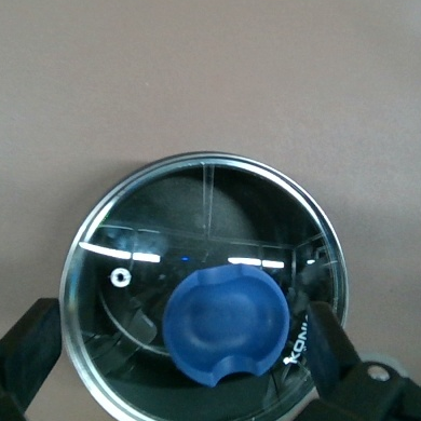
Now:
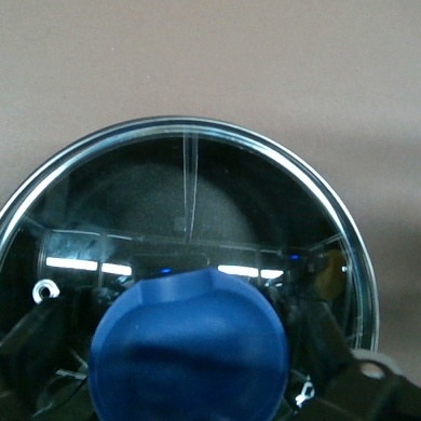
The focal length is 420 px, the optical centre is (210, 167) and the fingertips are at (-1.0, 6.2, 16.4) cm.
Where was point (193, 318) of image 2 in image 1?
[230, 295]
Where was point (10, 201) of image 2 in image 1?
[90, 215]
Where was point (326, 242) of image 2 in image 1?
[312, 239]
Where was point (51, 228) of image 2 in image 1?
[108, 228]
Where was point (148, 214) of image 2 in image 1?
[174, 215]
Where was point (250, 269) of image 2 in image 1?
[255, 260]
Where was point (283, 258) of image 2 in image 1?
[279, 252]
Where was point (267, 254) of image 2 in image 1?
[267, 248]
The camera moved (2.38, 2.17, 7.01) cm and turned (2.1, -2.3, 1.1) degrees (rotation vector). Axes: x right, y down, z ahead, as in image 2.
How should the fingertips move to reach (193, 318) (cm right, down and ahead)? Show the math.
Same point in image 1: (230, 295)
Lens distortion: small
Without the rotation = (230, 295) rotated by (-2.1, 2.3, -1.1) degrees = (250, 312)
Disparity in x = 250 − 193 = 57 px
Pixels from centre = 250 − 210 = 40 px
Depth = (focal length × move right − pixels from centre × move ahead) / disparity = (420 × 2.38 − 40 × 7.01) / 57 = (999.6 − 280.4) / 57 = 719.2 / 57 = 12.6 cm
Right of the camera = (x − centre x) × depth / focal length = (193 − 210) × 12.6 / 420 = -0.5 cm
Down from the camera = (y − centre y) × depth / focal length = (318 − 167) × 12.6 / 420 = 4.5 cm
Offset = (right, down, depth) − fingertips = (-0.5, 4.5, 12.6) − (-1.0, 6.2, 16.4) = (0.5, -1.7, -3.8) cm
Would the fingertips close on that exact spot? no
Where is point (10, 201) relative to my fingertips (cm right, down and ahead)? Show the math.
Same point in image 1: (90, 215)
Lens distortion: small
Without the rotation = (90, 215) rotated by (-2.1, 2.3, -1.1) degrees = (109, 232)
Disparity in x = 109 − 10 = 99 px
Pixels from centre = 109 − 210 = -101 px
Depth = (focal length × move right − pixels from centre × move ahead) / disparity = (420 × 2.38 − (-101) × 7.01) / 99 = (999.6 − (-708.01)) / 99 = 1707.61 / 99 = 17.2 cm
Right of the camera = (x − centre x) × depth / focal length = (10 − 210) × 17.2 / 420 = -8.2 cm
Down from the camera = (y − centre y) × depth / focal length = (201 − 167) × 17.2 / 420 = 1.4 cm
Offset = (right, down, depth) − fingertips = (-8.2, 1.4, 17.2) − (-1.0, 6.2, 16.4) = (-7.2, -4.8, 0.8) cm
Would the fingertips close on that exact spot? no
